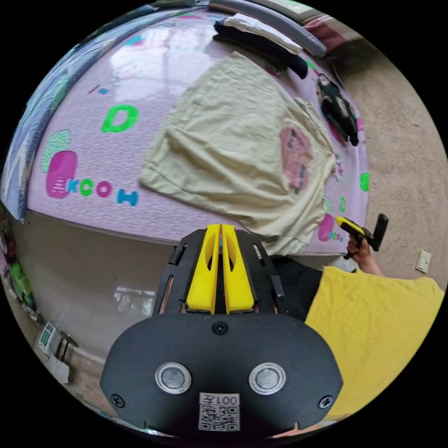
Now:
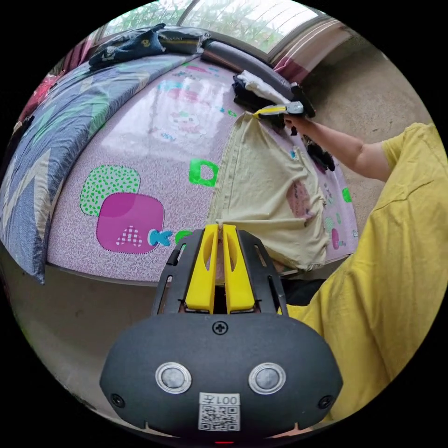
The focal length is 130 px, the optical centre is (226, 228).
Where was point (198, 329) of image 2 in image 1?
on the gripper
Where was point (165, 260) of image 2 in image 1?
[72, 207]
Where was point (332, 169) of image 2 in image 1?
[353, 143]
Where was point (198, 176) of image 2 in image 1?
[111, 122]
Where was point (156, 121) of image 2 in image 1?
out of view
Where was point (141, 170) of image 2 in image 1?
[72, 129]
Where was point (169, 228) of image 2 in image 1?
[77, 179]
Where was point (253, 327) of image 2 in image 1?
on the gripper
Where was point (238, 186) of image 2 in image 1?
[157, 126]
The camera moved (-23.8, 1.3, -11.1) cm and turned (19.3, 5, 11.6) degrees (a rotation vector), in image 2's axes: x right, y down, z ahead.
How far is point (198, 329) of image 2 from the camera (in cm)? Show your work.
Match in image 1: it moves with the camera, so can't triangulate
Depth ≈ 4.5 cm
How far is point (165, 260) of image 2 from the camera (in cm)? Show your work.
Match in image 1: (72, 207)
Lens distortion: too large to triangulate
Depth ≈ 23.6 cm
